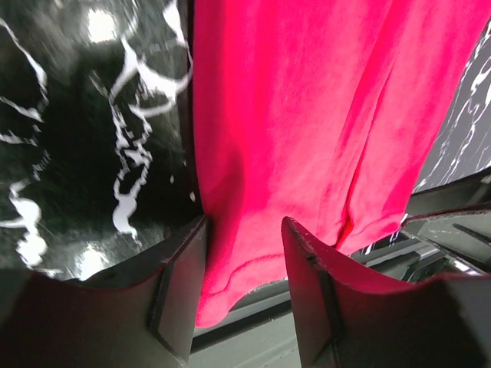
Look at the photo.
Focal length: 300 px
Prompt: How far would the fingers have to move in a straight line to touch the red cloth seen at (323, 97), in mm? Roughly is fine. Answer in JSON.
Response: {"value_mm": 78}

